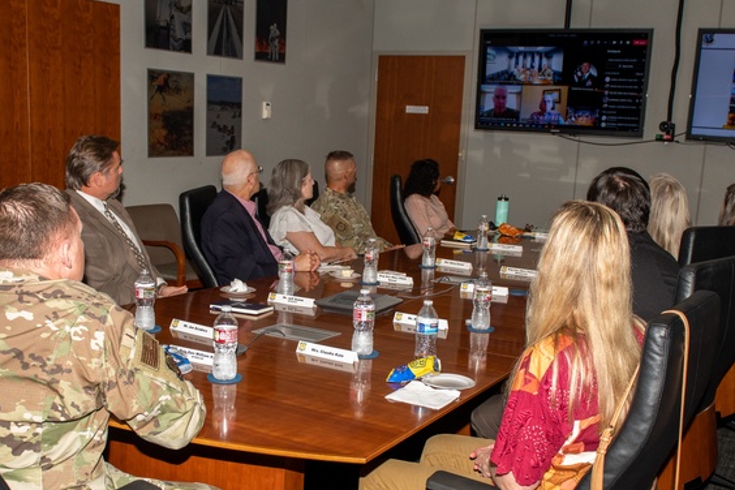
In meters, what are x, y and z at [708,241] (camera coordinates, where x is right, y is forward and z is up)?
(1.43, 3.79, 0.01)

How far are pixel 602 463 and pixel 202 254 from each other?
9.78 ft

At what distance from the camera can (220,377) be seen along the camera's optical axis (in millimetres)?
2617

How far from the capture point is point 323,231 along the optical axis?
5.57 meters

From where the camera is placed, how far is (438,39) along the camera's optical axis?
30.9 ft

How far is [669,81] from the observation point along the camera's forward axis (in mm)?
8371

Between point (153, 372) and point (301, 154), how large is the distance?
691 cm

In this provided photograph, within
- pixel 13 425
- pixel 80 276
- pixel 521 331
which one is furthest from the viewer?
pixel 521 331

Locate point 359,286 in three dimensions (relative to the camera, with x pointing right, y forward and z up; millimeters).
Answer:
(-44, 4437, -208)

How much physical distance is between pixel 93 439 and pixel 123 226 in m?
2.41

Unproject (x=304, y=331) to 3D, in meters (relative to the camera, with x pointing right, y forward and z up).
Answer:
(-0.24, 3.34, -0.33)

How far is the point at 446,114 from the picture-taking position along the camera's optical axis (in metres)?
9.43

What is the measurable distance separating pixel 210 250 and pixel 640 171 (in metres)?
5.17

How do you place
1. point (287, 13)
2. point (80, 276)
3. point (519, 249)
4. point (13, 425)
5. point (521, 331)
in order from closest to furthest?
point (13, 425), point (80, 276), point (521, 331), point (519, 249), point (287, 13)

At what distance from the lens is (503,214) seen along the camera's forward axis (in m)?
7.30

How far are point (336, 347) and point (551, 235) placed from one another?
1.09 metres

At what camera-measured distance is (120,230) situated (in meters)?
4.21

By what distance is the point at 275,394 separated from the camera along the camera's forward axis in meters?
2.57

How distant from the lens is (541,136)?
9.01 m

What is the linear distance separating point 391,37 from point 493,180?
6.21 ft

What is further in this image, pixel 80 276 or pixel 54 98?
pixel 54 98

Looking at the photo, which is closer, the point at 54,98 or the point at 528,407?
the point at 528,407

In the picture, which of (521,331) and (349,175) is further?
(349,175)
